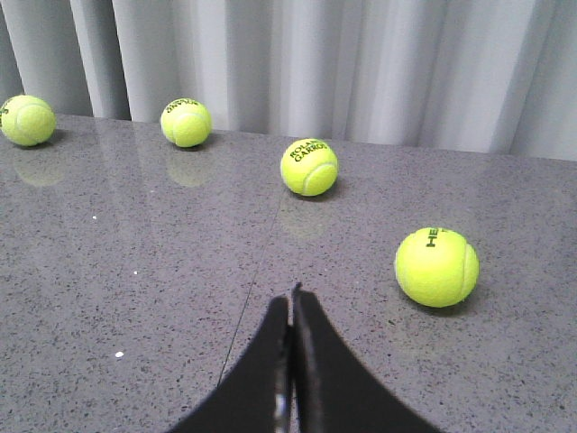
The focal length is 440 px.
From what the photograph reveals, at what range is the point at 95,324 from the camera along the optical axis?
1.172 ft

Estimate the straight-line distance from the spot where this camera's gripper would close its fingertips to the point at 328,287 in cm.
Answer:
28.8

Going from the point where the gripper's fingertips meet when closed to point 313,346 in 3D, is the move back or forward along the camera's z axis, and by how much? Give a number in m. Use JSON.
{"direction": "back", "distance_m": 0.030}

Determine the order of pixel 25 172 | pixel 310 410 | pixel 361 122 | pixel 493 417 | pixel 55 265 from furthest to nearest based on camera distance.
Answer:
1. pixel 361 122
2. pixel 25 172
3. pixel 55 265
4. pixel 493 417
5. pixel 310 410

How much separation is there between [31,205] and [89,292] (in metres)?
0.178

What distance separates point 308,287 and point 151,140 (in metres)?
0.375

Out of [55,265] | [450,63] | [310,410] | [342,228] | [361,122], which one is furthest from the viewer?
[361,122]

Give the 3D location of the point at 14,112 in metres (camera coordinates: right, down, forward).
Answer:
(-0.353, -0.122, 0.585)

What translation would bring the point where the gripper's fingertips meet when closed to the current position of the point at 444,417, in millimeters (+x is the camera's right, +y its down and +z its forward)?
(102, 108, 181)

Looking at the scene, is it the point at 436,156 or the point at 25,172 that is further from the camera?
the point at 436,156

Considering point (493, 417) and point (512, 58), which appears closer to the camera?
point (493, 417)

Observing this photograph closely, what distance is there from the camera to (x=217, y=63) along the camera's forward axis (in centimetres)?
64.6

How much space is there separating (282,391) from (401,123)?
0.631m

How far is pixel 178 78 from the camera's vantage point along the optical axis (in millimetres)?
708

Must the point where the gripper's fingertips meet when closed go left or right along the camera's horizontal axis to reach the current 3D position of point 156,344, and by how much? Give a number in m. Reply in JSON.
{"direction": "left", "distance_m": 0.102}

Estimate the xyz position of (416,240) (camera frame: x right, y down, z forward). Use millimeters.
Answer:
(108, 28, 367)

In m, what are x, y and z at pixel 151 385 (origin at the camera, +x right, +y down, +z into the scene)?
(-0.094, 0.125, 0.312)

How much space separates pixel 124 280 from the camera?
400 mm

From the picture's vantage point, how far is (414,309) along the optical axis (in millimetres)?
379

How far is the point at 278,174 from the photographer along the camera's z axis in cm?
57.6

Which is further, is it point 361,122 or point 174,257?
point 361,122

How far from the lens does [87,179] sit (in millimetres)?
554

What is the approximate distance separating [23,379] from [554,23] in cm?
69.7

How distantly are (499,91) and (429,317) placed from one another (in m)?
0.383

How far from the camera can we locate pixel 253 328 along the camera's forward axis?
1.172 ft

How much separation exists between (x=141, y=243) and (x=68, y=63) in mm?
435

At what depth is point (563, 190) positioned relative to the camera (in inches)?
22.10
